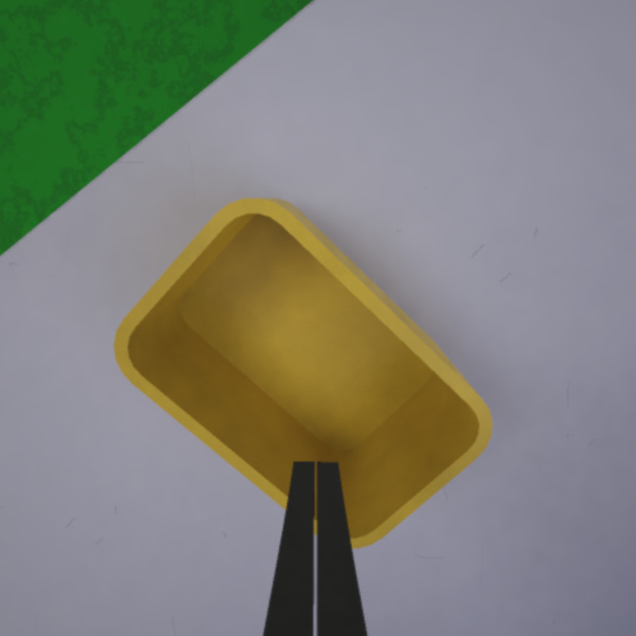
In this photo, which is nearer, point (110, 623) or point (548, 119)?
point (548, 119)

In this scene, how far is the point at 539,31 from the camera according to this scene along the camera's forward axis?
0.26 metres

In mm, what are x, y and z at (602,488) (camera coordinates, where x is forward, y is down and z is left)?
(333, 122, -203)

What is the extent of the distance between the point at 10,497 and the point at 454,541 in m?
0.33

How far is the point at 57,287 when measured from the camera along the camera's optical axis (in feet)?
0.96

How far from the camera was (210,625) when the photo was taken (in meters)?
0.36

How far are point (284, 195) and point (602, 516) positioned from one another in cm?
32.0

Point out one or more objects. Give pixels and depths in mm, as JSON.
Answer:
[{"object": "bin", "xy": [301, 367], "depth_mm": 306}]

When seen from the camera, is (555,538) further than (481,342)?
Yes

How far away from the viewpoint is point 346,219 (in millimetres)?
285

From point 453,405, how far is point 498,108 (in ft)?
0.57

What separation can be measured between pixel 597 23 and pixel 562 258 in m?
0.13

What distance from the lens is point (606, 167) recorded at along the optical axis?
27.8cm

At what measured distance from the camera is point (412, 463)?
254 millimetres

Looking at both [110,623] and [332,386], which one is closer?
[332,386]

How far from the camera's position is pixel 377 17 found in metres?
0.26

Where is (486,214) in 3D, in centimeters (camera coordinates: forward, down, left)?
(28.5, -6.3, -10.3)

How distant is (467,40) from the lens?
26.1 centimetres
